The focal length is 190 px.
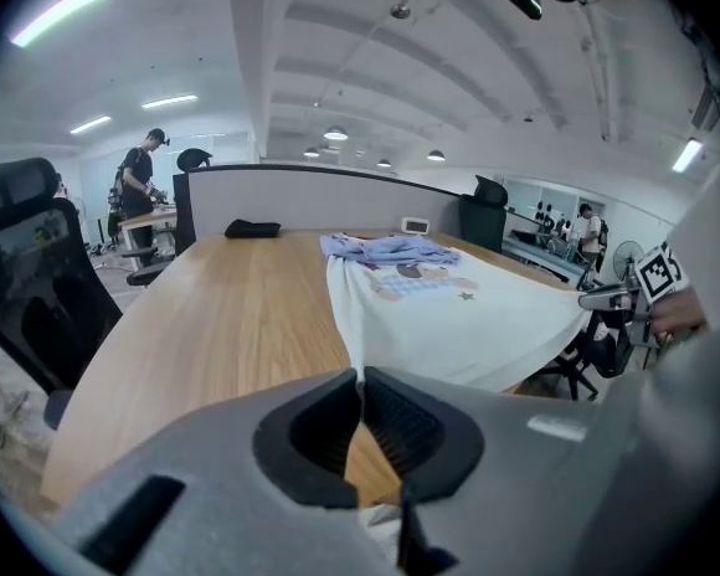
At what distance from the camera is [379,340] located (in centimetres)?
20.6

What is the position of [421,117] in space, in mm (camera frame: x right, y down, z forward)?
(1804, -4878, 4072)

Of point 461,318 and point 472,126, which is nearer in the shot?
point 461,318

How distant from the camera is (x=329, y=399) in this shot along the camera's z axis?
79mm

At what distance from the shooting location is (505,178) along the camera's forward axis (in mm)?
4373

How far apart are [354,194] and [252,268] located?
588 mm

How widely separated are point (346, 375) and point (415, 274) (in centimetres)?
33.7

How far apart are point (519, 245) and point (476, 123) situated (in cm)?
559.4

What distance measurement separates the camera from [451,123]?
13.432ft

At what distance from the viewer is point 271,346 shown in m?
0.194

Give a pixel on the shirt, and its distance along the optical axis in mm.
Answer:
[448, 318], 257 mm

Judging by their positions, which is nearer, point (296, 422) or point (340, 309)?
point (296, 422)

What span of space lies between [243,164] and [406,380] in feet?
2.598

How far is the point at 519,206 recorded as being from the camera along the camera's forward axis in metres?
4.581

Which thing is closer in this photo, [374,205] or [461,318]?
[461,318]

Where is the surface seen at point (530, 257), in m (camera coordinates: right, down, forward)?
(1.307, -0.216, 1.143)

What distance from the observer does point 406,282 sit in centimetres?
35.7

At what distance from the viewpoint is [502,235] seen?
3.722 ft
